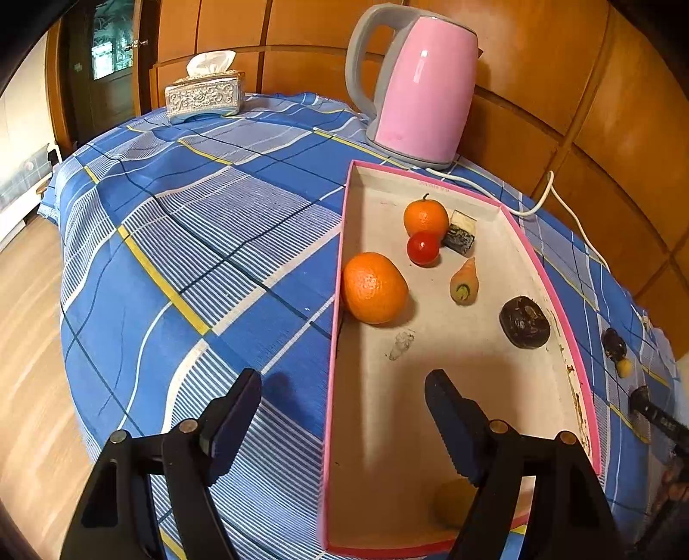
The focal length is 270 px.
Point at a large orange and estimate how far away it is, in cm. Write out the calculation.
Location: (375, 287)
Edge pixels: (375, 252), (377, 325)
Span in pixels = √((377 - 375)² + (325 - 252)²) = 73 px
Physical span ≈ 4.0 cm
Depth = focal length · physical span / span in pixels = 270 · 4.0 / 73 = 14.8 cm
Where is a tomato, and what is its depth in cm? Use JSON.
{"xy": [423, 248], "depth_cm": 18.6}
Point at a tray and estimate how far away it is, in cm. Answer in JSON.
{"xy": [431, 181], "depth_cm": 25.1}
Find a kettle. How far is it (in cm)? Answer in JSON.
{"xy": [424, 86], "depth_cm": 24.4}
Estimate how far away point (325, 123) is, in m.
0.409
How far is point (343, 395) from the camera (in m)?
0.131
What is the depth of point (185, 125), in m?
0.373
